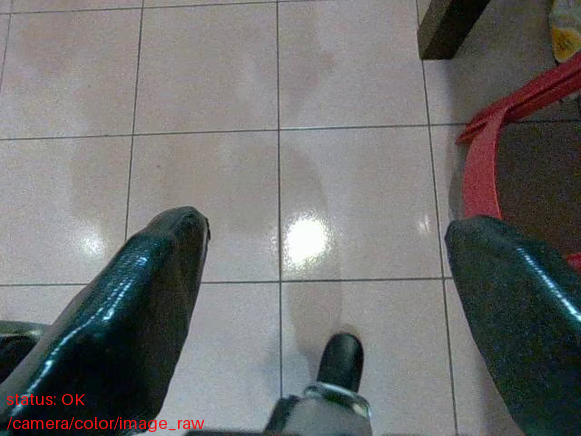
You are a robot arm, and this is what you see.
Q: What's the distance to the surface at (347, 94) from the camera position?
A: 73.6 centimetres, roughly.
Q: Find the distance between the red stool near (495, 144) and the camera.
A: I'd estimate 51.3 centimetres.
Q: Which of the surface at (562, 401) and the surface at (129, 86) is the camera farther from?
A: The surface at (129, 86) is deeper.
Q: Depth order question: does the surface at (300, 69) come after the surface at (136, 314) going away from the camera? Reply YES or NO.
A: YES
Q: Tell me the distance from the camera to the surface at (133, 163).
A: 72.2 centimetres.
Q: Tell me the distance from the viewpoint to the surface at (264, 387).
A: Roughly 63.4 centimetres.
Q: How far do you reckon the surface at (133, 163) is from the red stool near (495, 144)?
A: Approximately 62.8 centimetres.
